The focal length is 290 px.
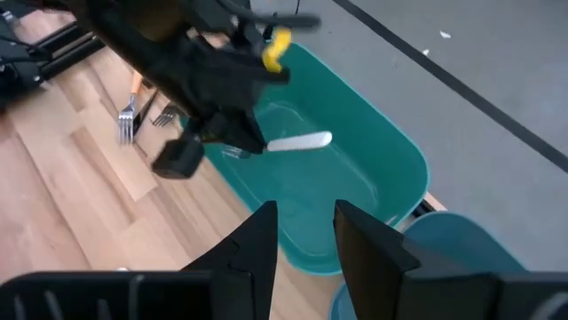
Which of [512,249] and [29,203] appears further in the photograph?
[512,249]

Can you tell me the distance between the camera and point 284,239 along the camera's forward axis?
37.3 cm

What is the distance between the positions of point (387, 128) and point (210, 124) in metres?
0.199

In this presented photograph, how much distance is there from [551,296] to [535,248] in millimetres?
1556

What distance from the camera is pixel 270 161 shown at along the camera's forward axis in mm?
441

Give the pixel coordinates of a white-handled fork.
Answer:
(302, 140)

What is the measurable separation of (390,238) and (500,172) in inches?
61.24

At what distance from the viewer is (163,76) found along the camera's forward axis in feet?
0.816

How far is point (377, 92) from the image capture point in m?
1.474

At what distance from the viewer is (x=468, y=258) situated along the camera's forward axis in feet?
1.050

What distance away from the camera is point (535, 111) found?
1401mm

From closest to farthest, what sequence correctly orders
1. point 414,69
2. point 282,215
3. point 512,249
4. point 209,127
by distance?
point 209,127, point 282,215, point 512,249, point 414,69

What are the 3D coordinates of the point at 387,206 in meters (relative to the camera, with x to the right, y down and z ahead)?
(0.137, 0.058, 0.373)

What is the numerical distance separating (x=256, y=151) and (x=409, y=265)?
11.68 inches

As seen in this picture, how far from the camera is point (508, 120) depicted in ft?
4.557

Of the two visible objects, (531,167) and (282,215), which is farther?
(531,167)

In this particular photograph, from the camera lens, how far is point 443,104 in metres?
1.434

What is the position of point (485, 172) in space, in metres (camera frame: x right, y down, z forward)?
(0.926, 0.049, 1.297)
